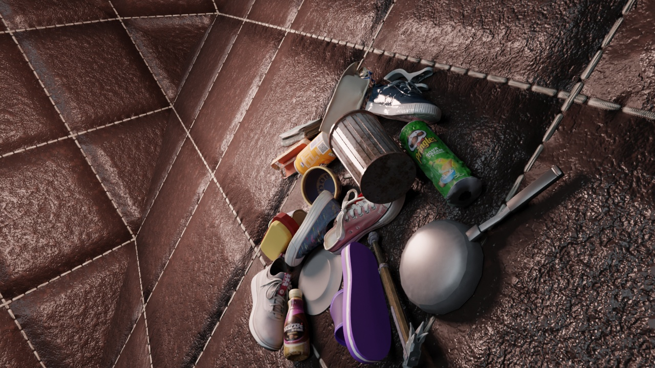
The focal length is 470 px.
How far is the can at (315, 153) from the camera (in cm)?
130.7
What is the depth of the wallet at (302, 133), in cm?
143.3
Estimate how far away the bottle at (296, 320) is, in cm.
112.2
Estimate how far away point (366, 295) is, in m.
0.904
